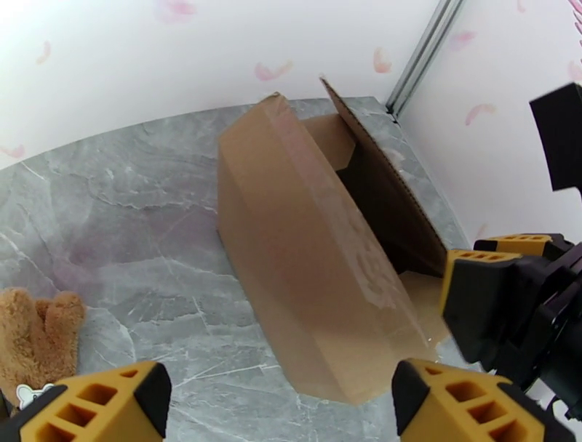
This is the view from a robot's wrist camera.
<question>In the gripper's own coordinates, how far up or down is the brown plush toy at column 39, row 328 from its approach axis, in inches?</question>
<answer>down 4.8 in</answer>
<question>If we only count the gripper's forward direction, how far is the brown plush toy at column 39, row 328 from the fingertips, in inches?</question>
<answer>3.9 in</answer>
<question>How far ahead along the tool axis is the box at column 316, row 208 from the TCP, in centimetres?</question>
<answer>12.1 cm</answer>
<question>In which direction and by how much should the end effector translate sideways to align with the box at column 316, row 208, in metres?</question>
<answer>right 0.018 m</answer>
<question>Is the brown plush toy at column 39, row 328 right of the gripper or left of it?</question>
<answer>left</answer>
